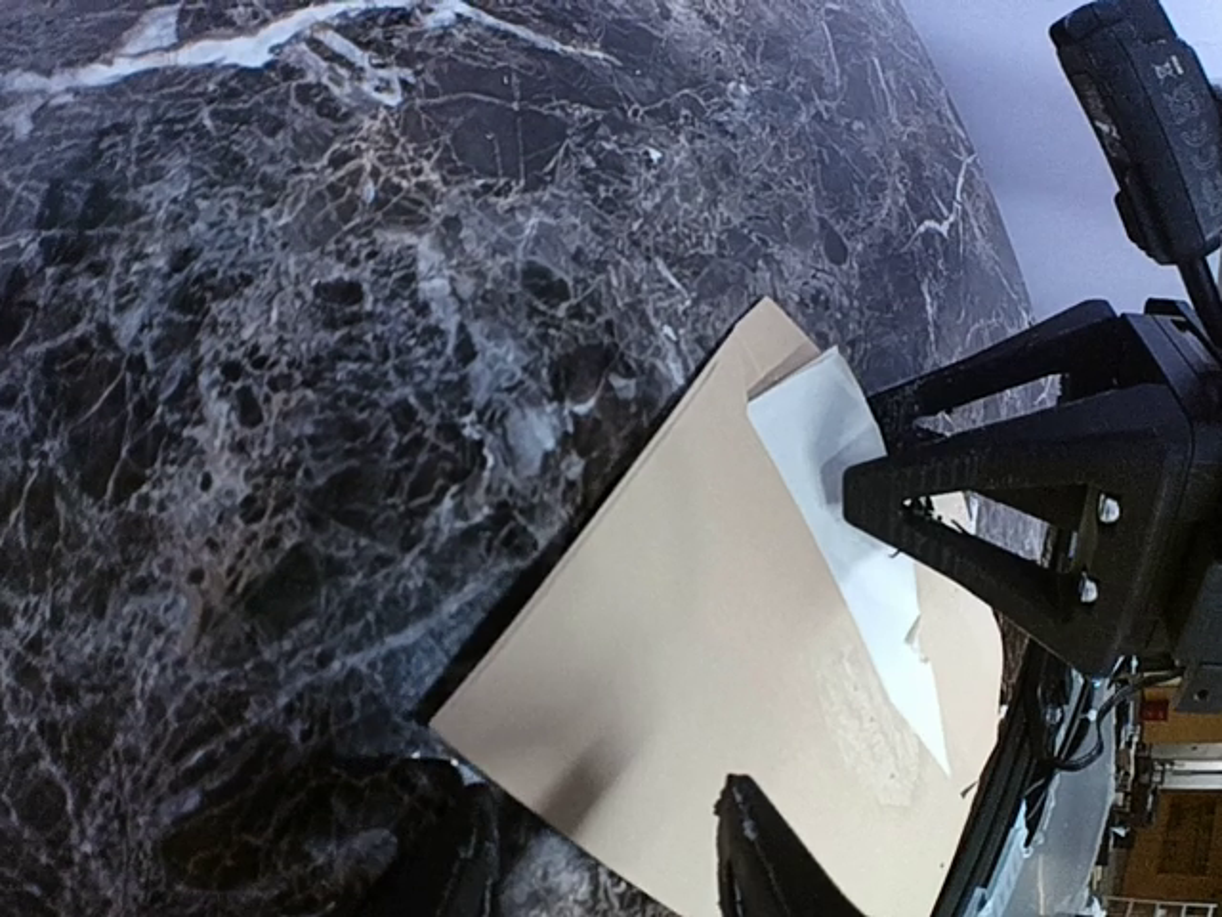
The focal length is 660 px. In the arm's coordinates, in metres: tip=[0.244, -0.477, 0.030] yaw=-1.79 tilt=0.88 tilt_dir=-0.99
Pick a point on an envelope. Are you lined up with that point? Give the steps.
Envelope: pixel (690, 650)
Where the gripper would land if it went straight down: (558, 789)
Gap right in the picture ≈ 0.030 m
Gap up in the picture ≈ 0.023 m
Picture right, in the arm's axes = (cos(yaw), sin(yaw)) = (cos(-1.79), sin(-1.79)) = (-0.217, -0.976)
Picture up, in the arm's axes = (-sin(yaw), cos(yaw)) = (0.976, -0.217)
Move = gap right * picture right + gap up * picture up = 0.030 * (-0.217, -0.976) + 0.023 * (0.976, -0.217) = (0.016, -0.034) m
Goal = tip + move = (0.244, -0.477) + (0.016, -0.034) = (0.260, -0.511) m
Distance to move = sqrt(0.016^2 + (-0.034)^2) = 0.038 m
Lined up (within 0.02 m)? 0.038 >= 0.02, so no
